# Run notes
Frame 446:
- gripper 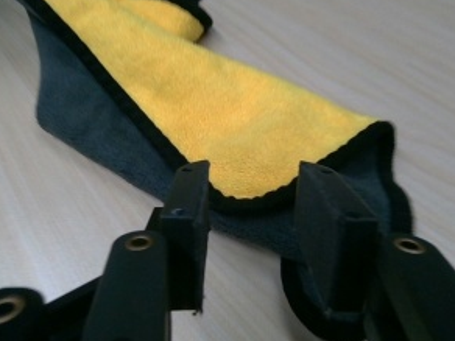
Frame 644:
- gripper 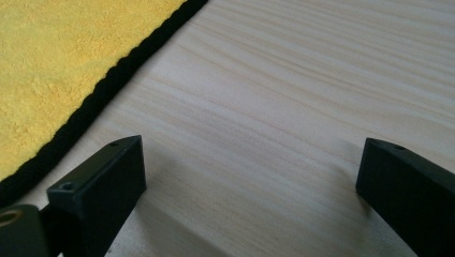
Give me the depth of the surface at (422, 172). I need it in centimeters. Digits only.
6.1
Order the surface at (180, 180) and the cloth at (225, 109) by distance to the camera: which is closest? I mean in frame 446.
surface at (180, 180)
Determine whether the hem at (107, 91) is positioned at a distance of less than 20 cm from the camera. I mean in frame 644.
yep
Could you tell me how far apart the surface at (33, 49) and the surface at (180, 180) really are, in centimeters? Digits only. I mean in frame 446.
26.8
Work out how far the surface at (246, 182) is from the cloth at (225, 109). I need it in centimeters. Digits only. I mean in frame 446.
5.6
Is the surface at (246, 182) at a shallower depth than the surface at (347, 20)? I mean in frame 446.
yep
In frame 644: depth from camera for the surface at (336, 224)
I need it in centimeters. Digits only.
9.1
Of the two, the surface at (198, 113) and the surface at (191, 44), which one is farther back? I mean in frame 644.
surface at (191, 44)
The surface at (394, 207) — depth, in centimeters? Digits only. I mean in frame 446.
18.8
